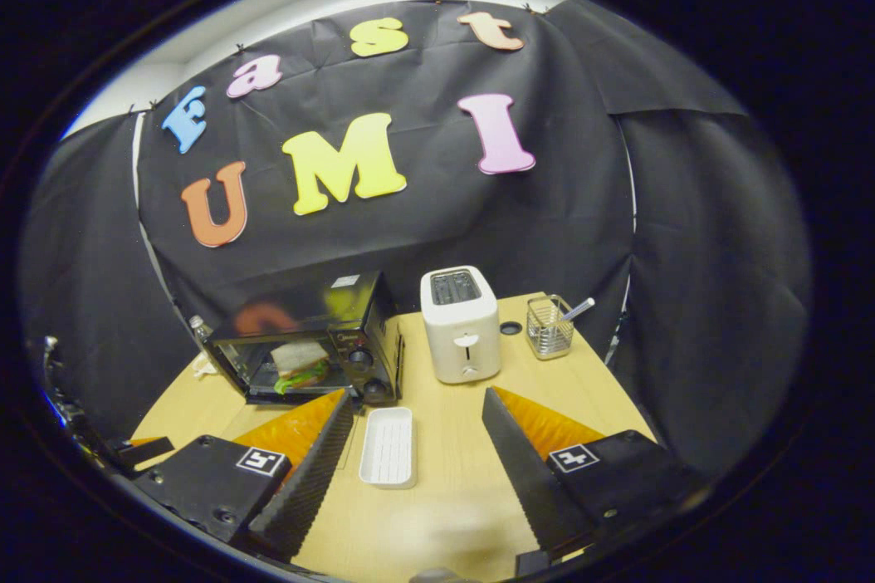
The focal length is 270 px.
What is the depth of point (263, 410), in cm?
42.9
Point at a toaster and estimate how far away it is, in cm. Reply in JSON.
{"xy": [461, 322], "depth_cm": 37.4}
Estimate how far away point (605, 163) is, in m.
0.569
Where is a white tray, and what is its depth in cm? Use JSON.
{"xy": [388, 447], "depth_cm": 30.8}
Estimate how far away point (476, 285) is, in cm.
44.4
